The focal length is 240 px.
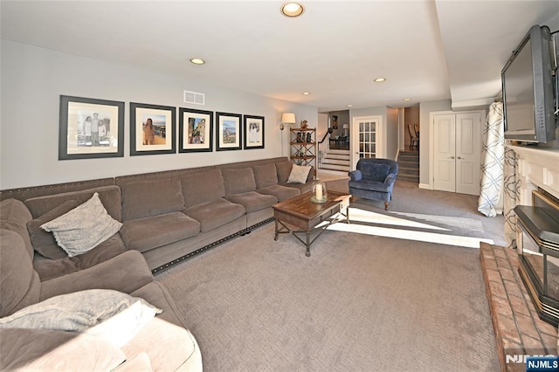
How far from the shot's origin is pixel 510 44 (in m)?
2.12

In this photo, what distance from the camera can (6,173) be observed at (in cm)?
230

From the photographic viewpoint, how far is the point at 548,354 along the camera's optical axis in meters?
1.21

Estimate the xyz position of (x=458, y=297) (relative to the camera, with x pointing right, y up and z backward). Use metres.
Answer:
(1.51, -0.94, -2.03)

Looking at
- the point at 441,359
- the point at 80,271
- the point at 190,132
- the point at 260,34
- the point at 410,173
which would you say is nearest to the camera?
the point at 441,359

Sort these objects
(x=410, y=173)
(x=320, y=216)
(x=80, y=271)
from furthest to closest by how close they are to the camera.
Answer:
(x=410, y=173) → (x=320, y=216) → (x=80, y=271)

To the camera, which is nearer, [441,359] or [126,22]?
[441,359]

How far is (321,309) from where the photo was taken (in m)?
1.92

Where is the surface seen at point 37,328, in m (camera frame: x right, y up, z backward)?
(-0.84, -0.50, -0.83)

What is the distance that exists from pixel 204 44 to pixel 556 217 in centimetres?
325

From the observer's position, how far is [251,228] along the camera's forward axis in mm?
3625

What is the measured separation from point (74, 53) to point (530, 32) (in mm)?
4008

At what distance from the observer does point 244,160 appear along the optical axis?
15.8 feet

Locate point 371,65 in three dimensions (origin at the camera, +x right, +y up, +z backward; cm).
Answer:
(121, 159, -316)

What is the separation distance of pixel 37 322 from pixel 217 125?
3.72 m

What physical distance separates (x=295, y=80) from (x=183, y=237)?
293cm

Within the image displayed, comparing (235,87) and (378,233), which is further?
(235,87)

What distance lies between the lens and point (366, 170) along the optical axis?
5.34m

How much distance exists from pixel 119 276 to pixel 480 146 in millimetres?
7098

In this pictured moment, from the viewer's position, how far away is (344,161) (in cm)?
913

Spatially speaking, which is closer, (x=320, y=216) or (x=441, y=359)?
(x=441, y=359)

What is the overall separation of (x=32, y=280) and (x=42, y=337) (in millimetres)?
1066

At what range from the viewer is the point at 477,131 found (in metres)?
5.60
